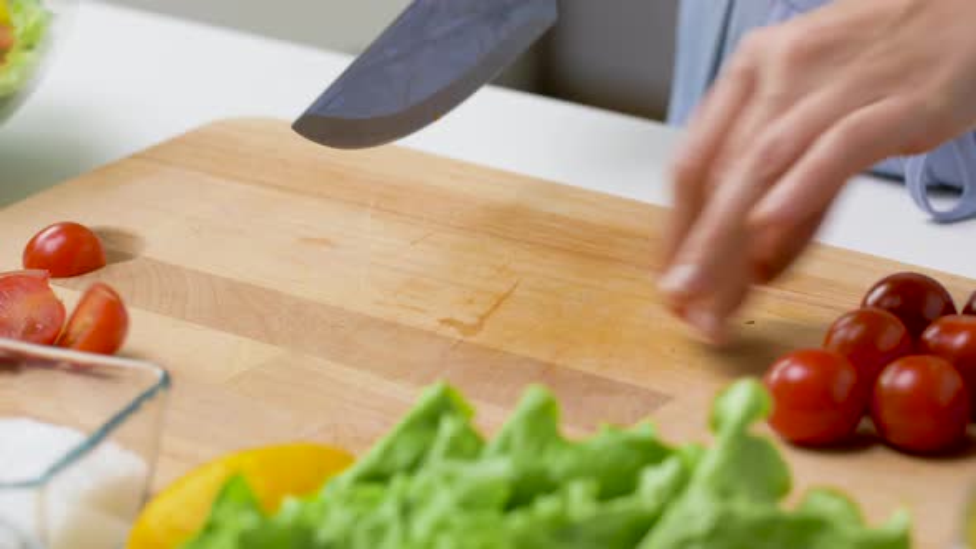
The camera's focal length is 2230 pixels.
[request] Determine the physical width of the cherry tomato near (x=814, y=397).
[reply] 2.8 centimeters
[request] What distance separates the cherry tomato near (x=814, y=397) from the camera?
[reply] 61.6 centimeters
